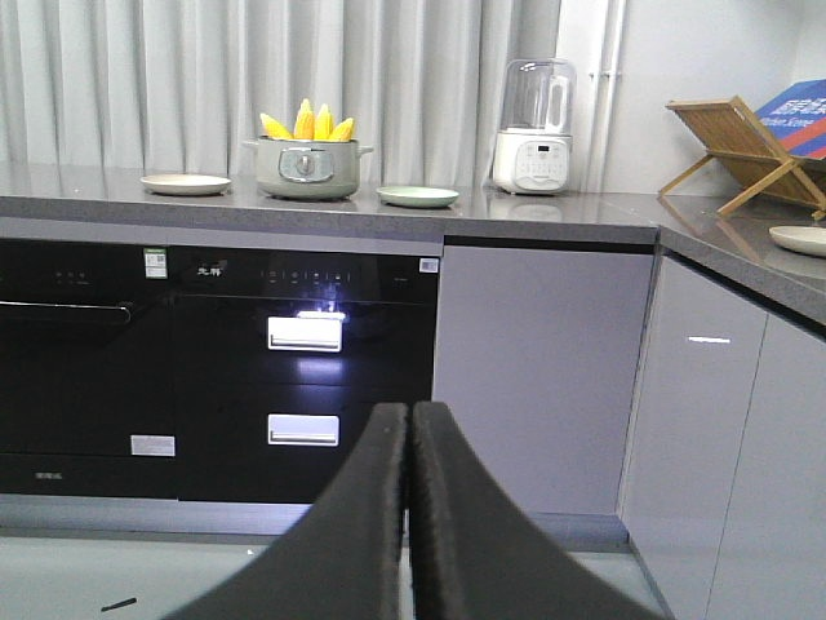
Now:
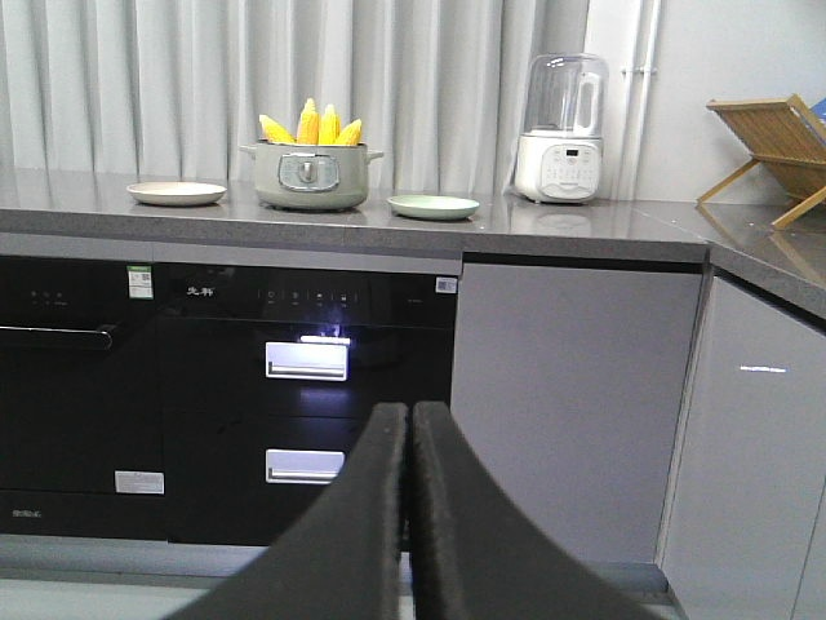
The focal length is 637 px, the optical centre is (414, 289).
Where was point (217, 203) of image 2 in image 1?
[222, 193]
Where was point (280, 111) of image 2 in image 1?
[277, 111]
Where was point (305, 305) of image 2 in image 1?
[303, 283]
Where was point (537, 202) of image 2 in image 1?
[512, 193]
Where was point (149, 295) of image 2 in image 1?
[163, 274]
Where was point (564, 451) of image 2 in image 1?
[535, 414]
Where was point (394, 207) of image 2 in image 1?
[383, 196]
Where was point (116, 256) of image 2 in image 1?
[134, 240]
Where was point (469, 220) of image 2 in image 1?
[449, 208]
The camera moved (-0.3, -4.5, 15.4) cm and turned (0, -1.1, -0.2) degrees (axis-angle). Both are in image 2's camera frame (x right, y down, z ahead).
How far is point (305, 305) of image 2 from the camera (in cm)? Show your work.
In image 1: (303, 283)
Lens distortion: small
Corrected for the turn = (303, 283) rotated by (0, 1.1, 0.2) degrees = (316, 283)
Parallax in y = 283 − 305 = -22 px
Pixels from centre = 283 − 289 = -6 px
Depth = (focal length × move down − pixels from centre × move ahead) / parallax = (637 × (-4.5) − (-6) × 15.4) / (-22) = (-2866.5 − (-92.4)) / (-22) = -2774.1 / (-22) = 126.1 cm
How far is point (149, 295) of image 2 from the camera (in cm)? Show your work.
In image 1: (163, 274)
Lens distortion: small
Corrected for the turn = (163, 274) rotated by (0, 1.1, 0.2) degrees = (177, 273)
Parallax in x = 177 − 149 = 28 px
Pixels from centre = 177 − 414 = -237 px
Depth = (focal length × move right − pixels from centre × move ahead) / parallax = (637 × (-0.3) − (-237) × 15.4) / 28 = (-191.1 − (-3649.8)) / 28 = 3458.7 / 28 = 123.5 cm
